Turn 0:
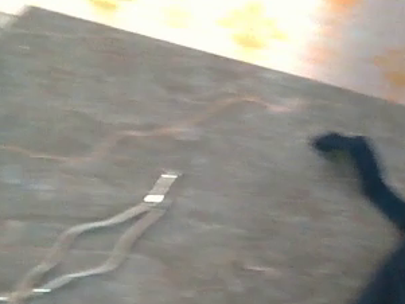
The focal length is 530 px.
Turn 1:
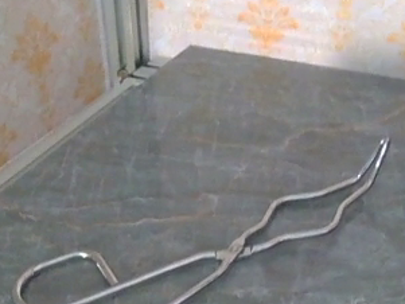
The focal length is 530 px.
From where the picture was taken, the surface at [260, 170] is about 13.7 inches away.
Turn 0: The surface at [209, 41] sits 20.0 inches from the camera.
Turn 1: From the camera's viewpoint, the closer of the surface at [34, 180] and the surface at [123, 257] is the surface at [123, 257].
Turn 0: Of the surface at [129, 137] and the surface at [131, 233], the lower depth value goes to the surface at [131, 233].
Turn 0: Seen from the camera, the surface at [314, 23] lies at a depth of 18.2 inches.
